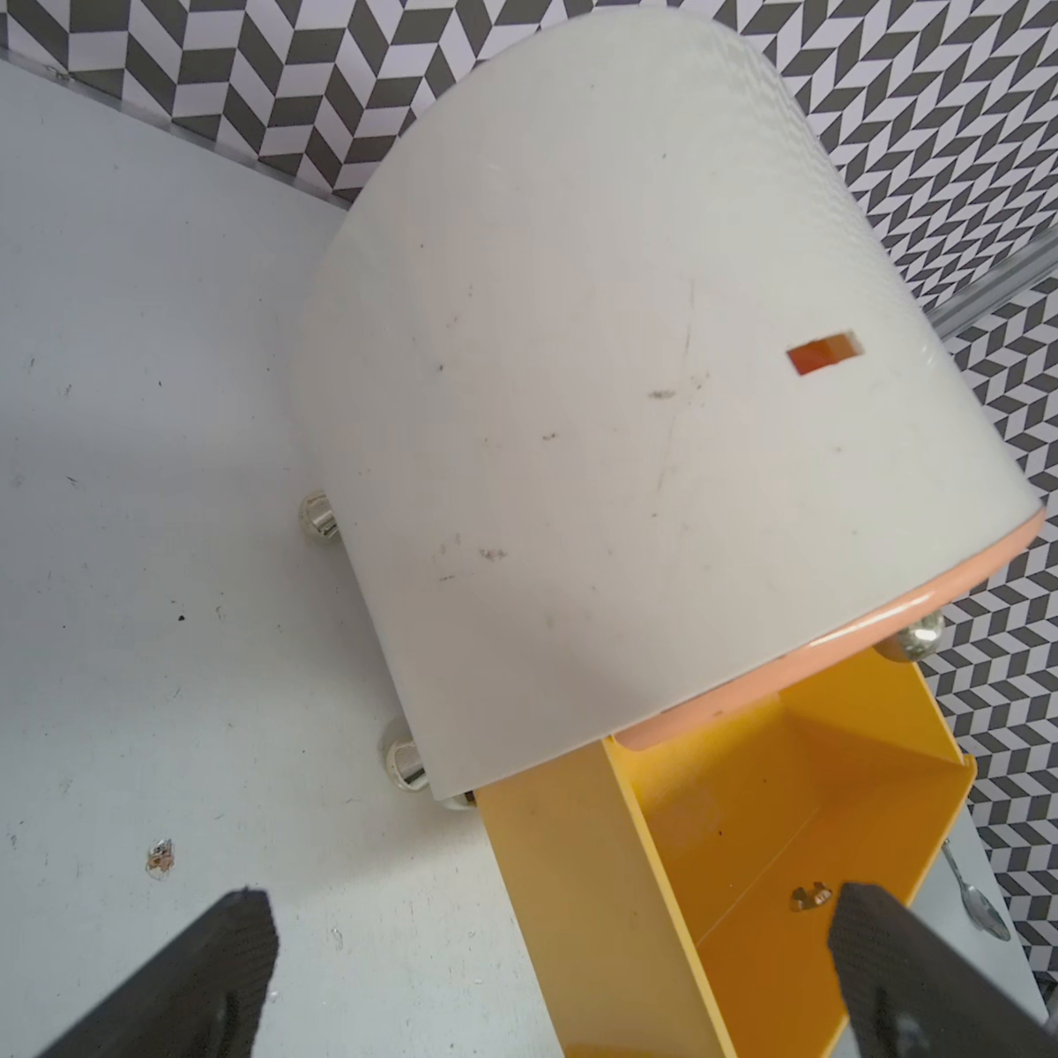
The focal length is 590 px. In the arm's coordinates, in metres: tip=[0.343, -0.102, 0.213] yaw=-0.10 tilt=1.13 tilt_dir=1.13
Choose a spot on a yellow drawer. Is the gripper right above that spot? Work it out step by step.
Yellow drawer: at (681, 806)
Where the gripper would land: (217, 921)
Offset right in the picture ≈ 0.167 m
Offset up in the picture ≈ 0.043 m
Picture right, in the arm's axes = (cos(yaw), sin(yaw)) = (cos(-0.10), sin(-0.10)) = (0.995, -0.100)
Picture up, in the arm's axes = (-sin(yaw), cos(yaw)) = (0.100, 0.995)
Move = offset right × picture right + offset up × picture up = 0.167 × (0.995, -0.100) + 0.043 × (0.100, 0.995) = (0.170, 0.026) m
Target = tip + move = (0.343, -0.102) + (0.170, 0.026) = (0.513, -0.076) m
Distance to move = √(0.170² + 0.026²) = 0.172 m
Lined up (within 0.02 m)? 0.172 ≥ 0.02, so no
